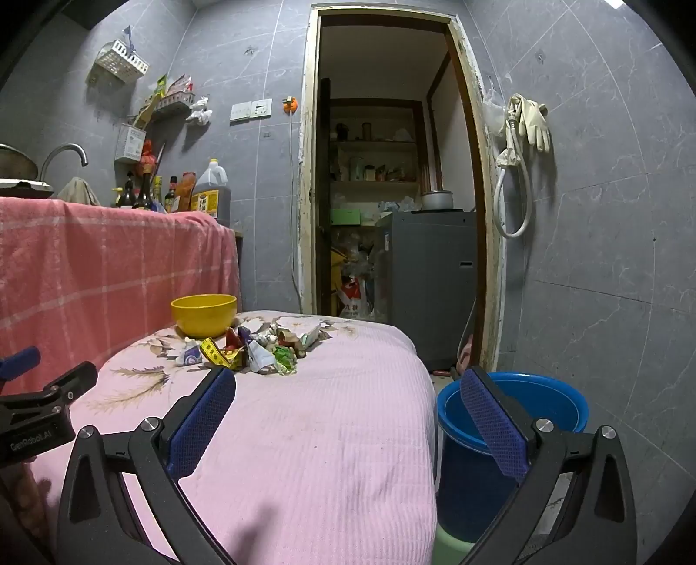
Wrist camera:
Tell me the distance between the camera and point x=295, y=302. Answer: Approximately 915 mm.
What's the camera depth reading for the yellow plastic bowl near x=204, y=313? Answer: Approximately 420 mm.
distance camera point x=295, y=105 Answer: Approximately 813 mm.
Point x=324, y=157: less than 800 mm from camera? Answer yes or no. Answer: No.
Could you figure out which of point x=206, y=87 and point x=332, y=388 is farther away? Answer: Point x=206, y=87.
